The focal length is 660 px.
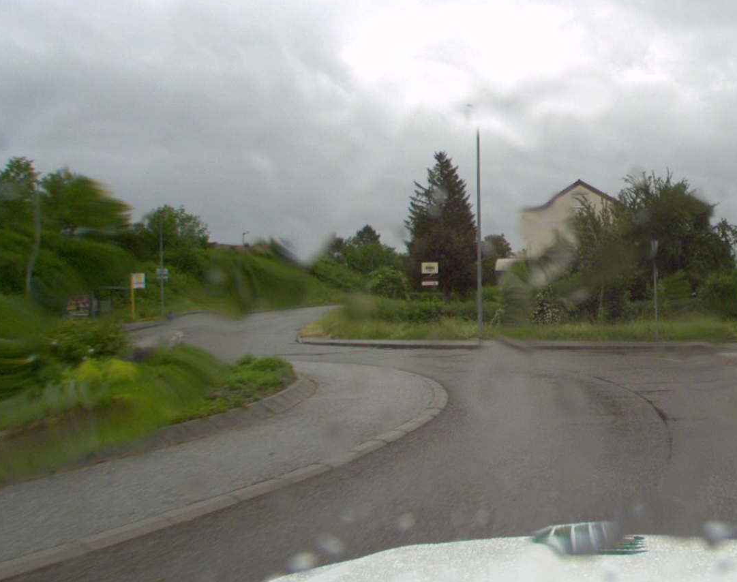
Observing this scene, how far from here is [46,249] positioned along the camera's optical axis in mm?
54602

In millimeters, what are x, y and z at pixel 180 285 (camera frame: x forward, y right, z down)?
(72427, -16403, -593)

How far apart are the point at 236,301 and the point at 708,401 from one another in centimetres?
7274

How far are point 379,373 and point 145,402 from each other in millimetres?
4888

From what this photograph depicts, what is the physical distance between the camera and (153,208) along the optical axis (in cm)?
8125

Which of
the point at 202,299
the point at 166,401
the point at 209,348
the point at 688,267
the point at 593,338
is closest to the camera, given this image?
the point at 166,401

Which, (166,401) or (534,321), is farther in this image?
(534,321)

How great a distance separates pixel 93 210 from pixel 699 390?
54579mm

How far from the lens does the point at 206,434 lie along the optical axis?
7470mm

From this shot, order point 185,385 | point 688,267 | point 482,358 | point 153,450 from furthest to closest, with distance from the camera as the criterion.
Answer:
point 688,267 > point 482,358 > point 185,385 > point 153,450

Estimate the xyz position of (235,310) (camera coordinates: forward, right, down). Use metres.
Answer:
(72.60, -11.65, 1.88)

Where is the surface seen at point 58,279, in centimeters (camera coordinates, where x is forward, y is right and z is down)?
(4994, -1806, -78)

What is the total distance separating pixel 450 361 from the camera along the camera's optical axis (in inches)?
574

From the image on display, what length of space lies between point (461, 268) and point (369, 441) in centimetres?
4869

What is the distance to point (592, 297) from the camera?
85.9 ft

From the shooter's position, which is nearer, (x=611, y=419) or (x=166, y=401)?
(x=611, y=419)

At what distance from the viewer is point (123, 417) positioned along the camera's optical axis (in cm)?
773

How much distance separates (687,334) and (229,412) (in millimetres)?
17308

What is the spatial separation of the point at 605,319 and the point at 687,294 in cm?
510

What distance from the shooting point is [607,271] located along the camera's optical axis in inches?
914

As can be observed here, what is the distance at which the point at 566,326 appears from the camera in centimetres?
2245

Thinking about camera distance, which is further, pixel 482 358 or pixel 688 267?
pixel 688 267

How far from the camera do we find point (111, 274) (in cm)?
5694
